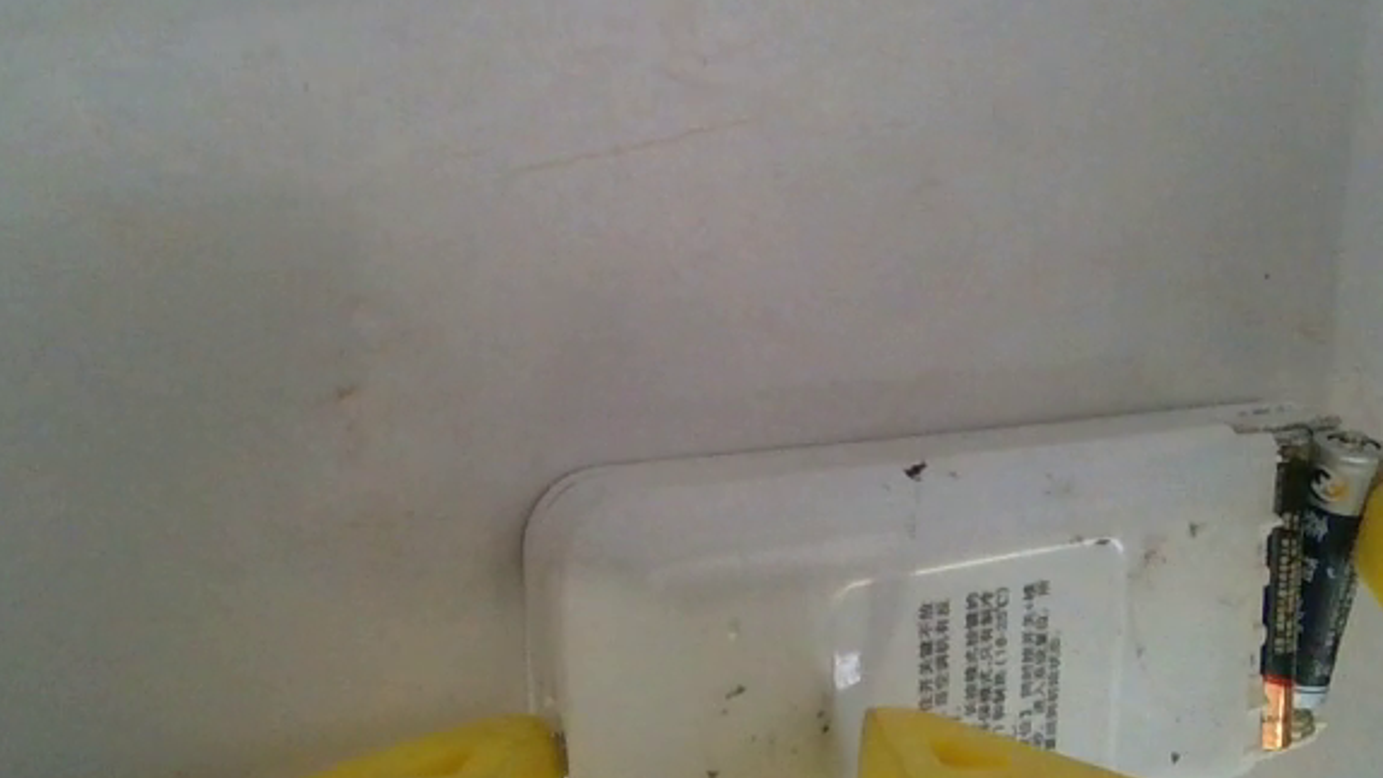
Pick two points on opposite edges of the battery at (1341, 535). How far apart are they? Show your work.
True size: about 4.0 cm
Edge pixels: (1320, 705), (1354, 433)
Size in the image = sqrt((1354 - 1320)^2 + (705 - 433)^2) = 274 px
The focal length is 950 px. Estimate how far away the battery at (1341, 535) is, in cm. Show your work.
Depth = focal length * true size / size in the image = 950 * 4.0 / 274 = 13.9 cm
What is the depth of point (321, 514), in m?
0.086
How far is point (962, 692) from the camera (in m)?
0.101
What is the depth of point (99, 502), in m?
0.078
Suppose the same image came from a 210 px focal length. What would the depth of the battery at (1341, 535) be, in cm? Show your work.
Depth = focal length * true size / size in the image = 210 * 4.0 / 274 = 3.1 cm
